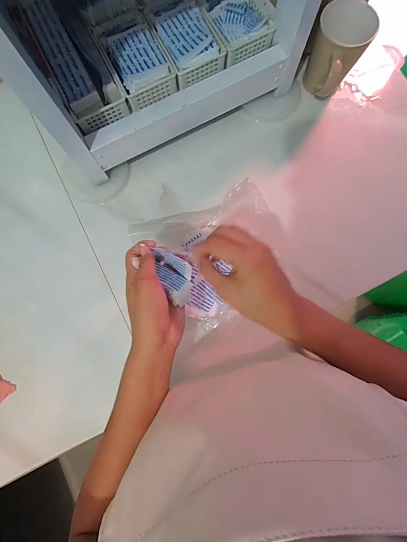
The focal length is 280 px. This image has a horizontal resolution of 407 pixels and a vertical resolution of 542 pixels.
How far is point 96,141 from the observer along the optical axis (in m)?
0.37

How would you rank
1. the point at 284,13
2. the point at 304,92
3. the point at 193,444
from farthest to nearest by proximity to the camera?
the point at 304,92 > the point at 284,13 > the point at 193,444

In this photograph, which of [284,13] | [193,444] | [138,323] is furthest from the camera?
[284,13]

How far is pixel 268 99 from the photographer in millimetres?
453

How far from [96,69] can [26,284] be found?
0.33 metres

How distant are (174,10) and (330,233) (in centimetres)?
39.7

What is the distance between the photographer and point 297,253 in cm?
43.3

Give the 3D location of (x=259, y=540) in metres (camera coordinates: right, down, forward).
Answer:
(0.025, 0.122, 0.127)

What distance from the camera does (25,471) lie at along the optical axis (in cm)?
37.9

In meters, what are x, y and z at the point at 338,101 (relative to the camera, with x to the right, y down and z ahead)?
(0.229, -0.288, 0.470)

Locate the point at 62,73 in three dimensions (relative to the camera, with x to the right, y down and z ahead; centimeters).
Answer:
(-19.6, -27.5, 38.0)

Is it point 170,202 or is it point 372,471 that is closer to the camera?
point 372,471

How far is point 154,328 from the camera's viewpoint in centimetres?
28.3

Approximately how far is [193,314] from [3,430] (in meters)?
0.31

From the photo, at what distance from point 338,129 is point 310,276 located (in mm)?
256

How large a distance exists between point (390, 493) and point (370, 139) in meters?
0.50

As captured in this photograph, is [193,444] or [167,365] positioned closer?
[193,444]

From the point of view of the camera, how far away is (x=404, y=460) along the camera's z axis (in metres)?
0.16

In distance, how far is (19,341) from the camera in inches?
16.48

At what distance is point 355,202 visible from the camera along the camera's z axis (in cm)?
45.9

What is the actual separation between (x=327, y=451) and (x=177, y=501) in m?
0.10

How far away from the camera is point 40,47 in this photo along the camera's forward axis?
15.17 inches

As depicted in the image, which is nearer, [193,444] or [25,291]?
[193,444]
